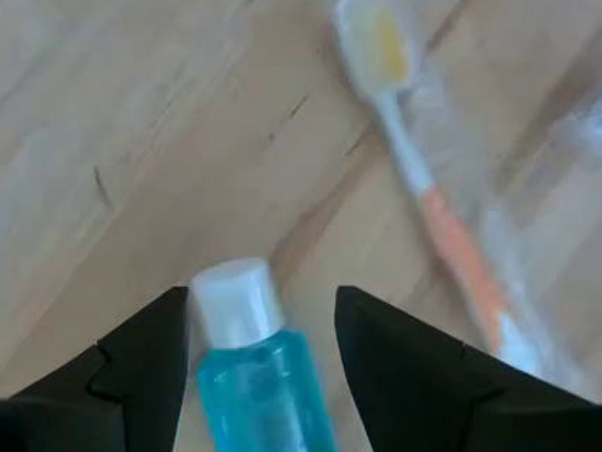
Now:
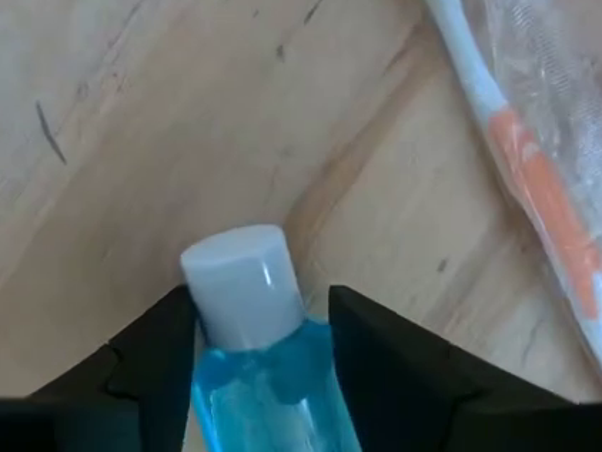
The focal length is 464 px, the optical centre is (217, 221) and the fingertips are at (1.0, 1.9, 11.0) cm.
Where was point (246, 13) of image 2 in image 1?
[247, 109]
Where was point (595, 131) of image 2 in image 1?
[497, 208]
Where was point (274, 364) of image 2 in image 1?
[261, 361]
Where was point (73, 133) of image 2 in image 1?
[119, 188]
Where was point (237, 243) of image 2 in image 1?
[234, 269]
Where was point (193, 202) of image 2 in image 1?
[203, 240]
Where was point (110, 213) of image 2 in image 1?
[142, 246]
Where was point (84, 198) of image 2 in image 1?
[123, 235]
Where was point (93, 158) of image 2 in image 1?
[132, 206]
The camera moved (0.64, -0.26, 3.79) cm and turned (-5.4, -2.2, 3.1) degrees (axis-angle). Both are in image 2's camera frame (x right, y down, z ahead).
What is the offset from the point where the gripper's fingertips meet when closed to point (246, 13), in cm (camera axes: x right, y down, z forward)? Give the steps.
In image 1: (247, 109)
Lens distortion: small
Without the rotation = (247, 109) rotated by (5.4, 2.2, -3.1) degrees = (259, 59)
Parallax in y = 59 − 13 = 46 px
Pixels from centre = 59 − 221 = -162 px
Depth = (focal length × move down − pixels from centre × move ahead) ÷ parallax = (464 × (-0.26) − (-162) × 3.79) ÷ 46 = (-120.64 − (-613.98)) ÷ 46 = 493.34 ÷ 46 = 10.7 cm
Right of the camera = (x − centre x) × depth ÷ focal length = (246 − 217) × 10.7 ÷ 464 = 0.7 cm
Down from the camera = (y − centre y) × depth ÷ focal length = (13 − 221) × 10.7 ÷ 464 = -4.8 cm
From the fingertips = (right, down, depth) − fingertips = (0.7, -4.8, 10.7) − (1.0, 1.9, 11.0) = (-0.3, -6.7, -0.3) cm
Would closing now pinch that exact spot? no
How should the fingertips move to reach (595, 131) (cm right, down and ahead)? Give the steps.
In image 1: (497, 208)
Lens distortion: small
Without the rotation = (497, 208) rotated by (5.4, 2.2, -3.1) degrees = (522, 147)
Parallax in x = 522 − 595 = -73 px
Pixels from centre = 522 − 217 = 305 px
Depth = (focal length × move right − pixels from centre × move ahead) ÷ parallax = (464 × 0.64 − 305 × 3.79) ÷ (-73) = (296.96 − 1155.95) ÷ (-73) = -858.99 ÷ (-73) = 11.8 cm
Right of the camera ≈ 9.8 cm
Down from the camera ≈ -2.3 cm
From the fingertips = (right, down, depth) − fingertips = (9.8, -2.3, 11.8) − (1.0, 1.9, 11.0) = (8.8, -4.2, 0.8) cm
Would closing now pinch that exact spot? no
